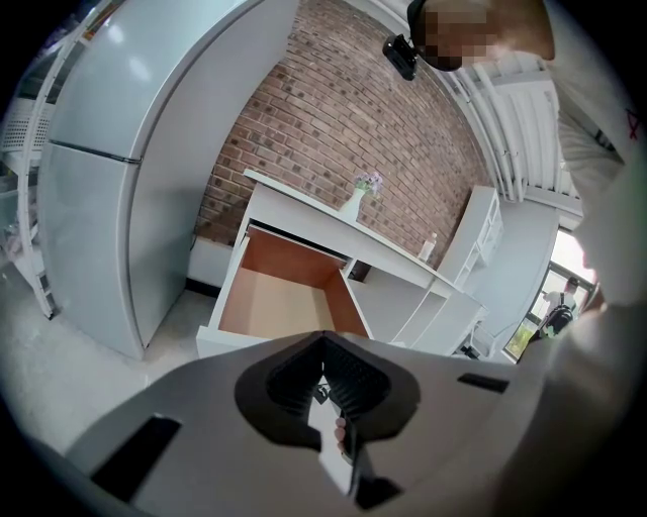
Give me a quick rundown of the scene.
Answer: The gripper is facing a white cabinet with an open, empty drawer, set against a brick wall with a vase of flowers on top. A fridge and a white shelf rack are on the left. A person with a blurred face leans in at the upper right, and someone else stands further back near a bright glass door.
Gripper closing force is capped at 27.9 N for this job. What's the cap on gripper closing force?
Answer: It's capped at 27.9 N.
What distance is the drawer at [274, 298] from the camera at?
Answer: 14.7 inches
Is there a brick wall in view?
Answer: Yes, there is.
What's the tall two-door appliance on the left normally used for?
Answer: It's a fridge, used for keeping food and drinks cold.
Looking from the camera, how much further away is the surface at [403, 290] than the surface at [342, 227]?
Answer: 16.1 inches
